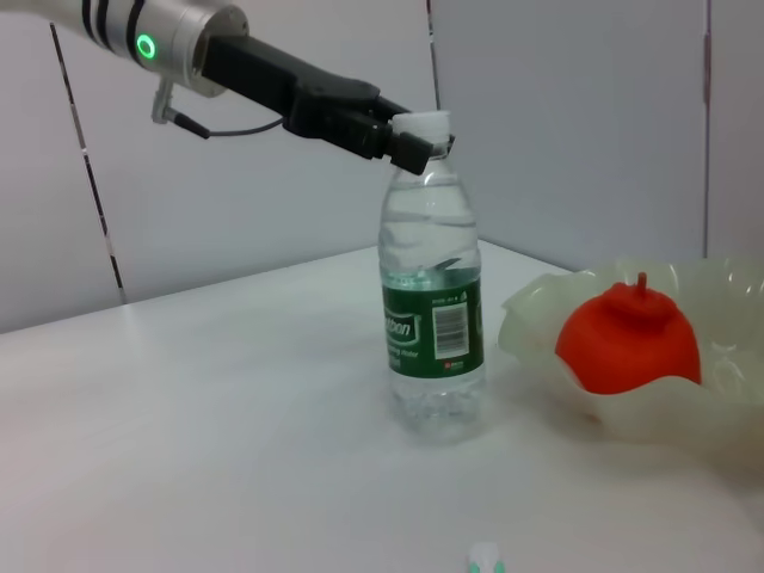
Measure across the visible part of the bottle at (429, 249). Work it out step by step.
Actual span ≈ 19.5 cm
Opposite edges: (417, 114), (446, 437)
Span in pixels = √((446 - 417)² + (437 - 114)²) = 324 px
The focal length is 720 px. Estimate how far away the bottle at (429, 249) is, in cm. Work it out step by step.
Distance = focal length · actual span / span in pixels = 720 · 19.5 / 324 = 43.3 cm
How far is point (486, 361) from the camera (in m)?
0.538
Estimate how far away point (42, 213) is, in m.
0.739
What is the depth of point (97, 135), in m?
0.737
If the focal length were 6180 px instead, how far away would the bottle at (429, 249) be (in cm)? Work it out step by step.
Distance = focal length · actual span / span in pixels = 6180 · 19.5 / 324 = 371.9 cm
